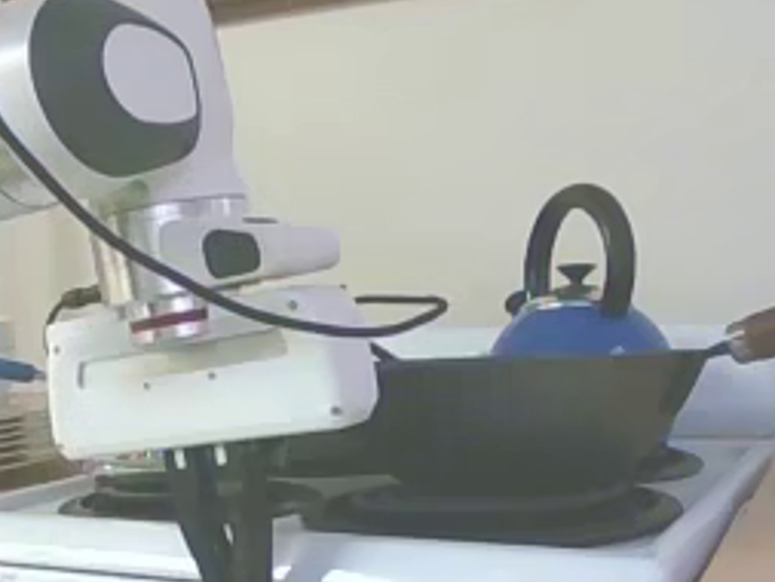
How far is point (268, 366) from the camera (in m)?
0.610
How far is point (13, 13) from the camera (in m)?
0.530
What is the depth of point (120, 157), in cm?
54.2
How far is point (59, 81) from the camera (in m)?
0.517
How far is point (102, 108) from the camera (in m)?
0.526
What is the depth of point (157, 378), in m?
0.650
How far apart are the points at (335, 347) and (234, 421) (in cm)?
7.3
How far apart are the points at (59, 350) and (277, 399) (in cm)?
14.8
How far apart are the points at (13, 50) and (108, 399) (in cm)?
21.1
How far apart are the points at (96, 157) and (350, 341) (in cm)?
15.3
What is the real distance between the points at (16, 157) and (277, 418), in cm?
17.8
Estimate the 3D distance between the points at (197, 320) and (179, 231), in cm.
4.8
